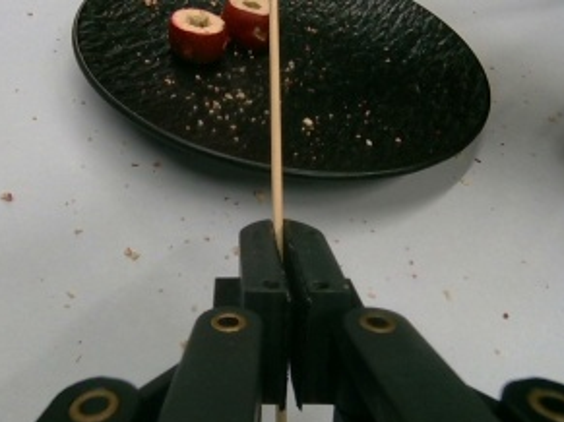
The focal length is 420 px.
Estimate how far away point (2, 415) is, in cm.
11.2
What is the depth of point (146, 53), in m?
0.207
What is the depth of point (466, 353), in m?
0.140
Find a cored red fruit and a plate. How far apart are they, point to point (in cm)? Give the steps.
Cored red fruit: at (200, 37), depth ~ 19.8 cm
Plate: at (384, 86), depth ~ 21.8 cm
Gap in the image plane ~ 9.6 cm
Depth gap = 21.8 - 19.8 = 2.0 cm
Total distance = sqrt(gap in the image plane**2 + depth gap**2) = sqrt(9.6**2 + 2.0**2) = 9.8 cm
